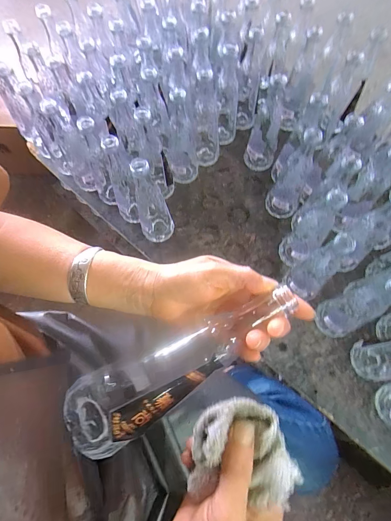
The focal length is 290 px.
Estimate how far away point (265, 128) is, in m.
0.593
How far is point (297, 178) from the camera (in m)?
0.537
